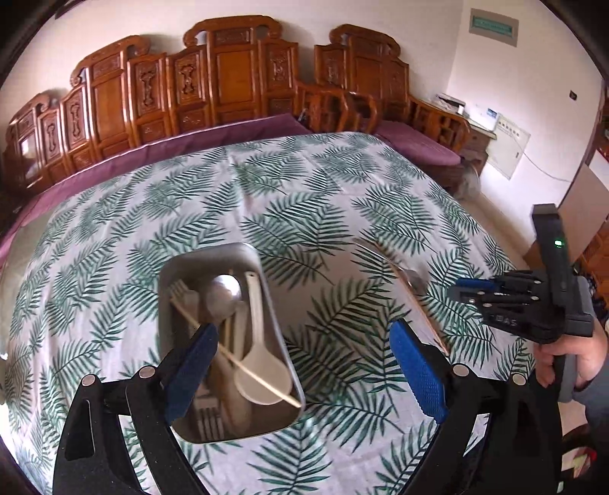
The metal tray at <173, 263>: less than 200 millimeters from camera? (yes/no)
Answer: no
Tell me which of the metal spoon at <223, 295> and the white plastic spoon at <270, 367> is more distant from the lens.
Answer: metal spoon
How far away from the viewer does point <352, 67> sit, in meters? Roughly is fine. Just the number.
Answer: 1.04
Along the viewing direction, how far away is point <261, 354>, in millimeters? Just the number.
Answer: 224
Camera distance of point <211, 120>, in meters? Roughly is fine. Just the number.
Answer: 1.00
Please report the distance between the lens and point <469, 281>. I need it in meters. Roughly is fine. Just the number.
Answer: 0.22
